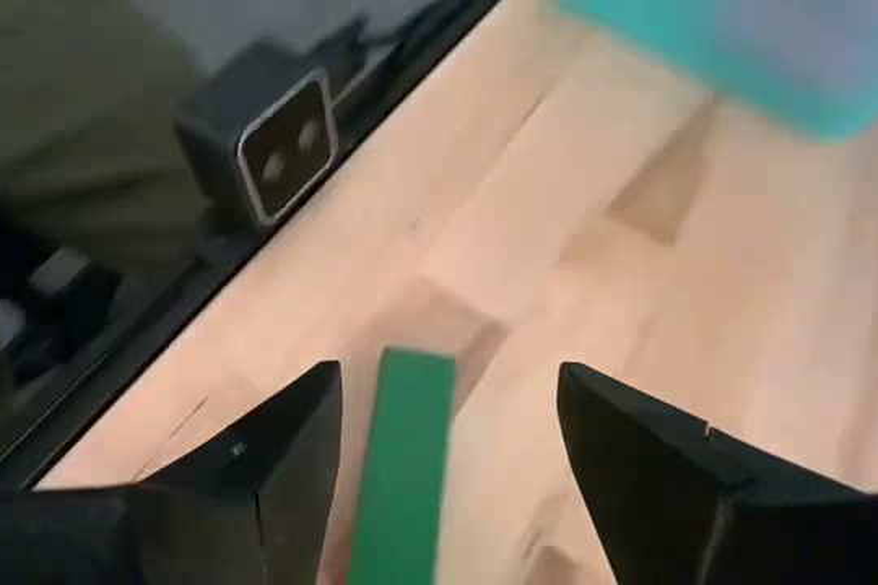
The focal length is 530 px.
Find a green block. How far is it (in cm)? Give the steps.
Location: (400, 489)
Endpoints: (364, 465), (443, 475)
Span in pixels = sqrt((443 - 364)^2 + (475 - 465)^2) = 80 px
Real span: about 2.3 cm
Depth = focal length * real span / span in pixels = 530 * 2.3 / 80 = 15.2 cm
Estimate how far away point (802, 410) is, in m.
0.191
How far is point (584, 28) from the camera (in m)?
0.275
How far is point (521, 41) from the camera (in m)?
0.266
